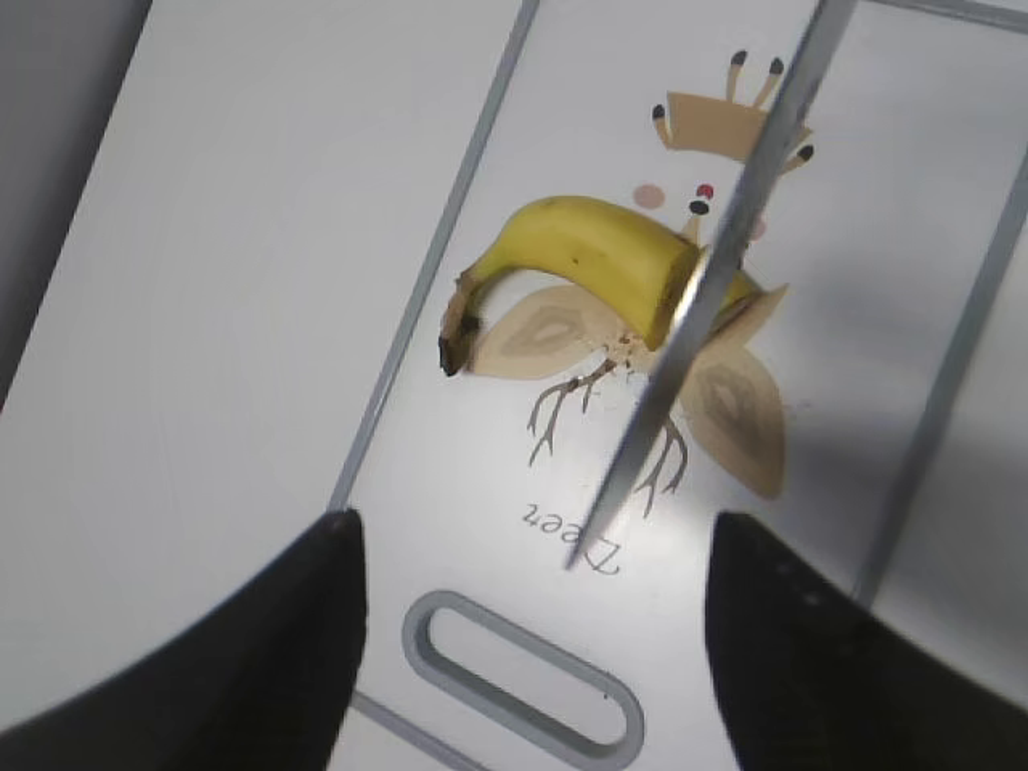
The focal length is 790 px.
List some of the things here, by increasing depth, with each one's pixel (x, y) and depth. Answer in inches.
yellow banana: [633, 262]; 11.9 in
white cutting board: [919, 124]; 12.1 in

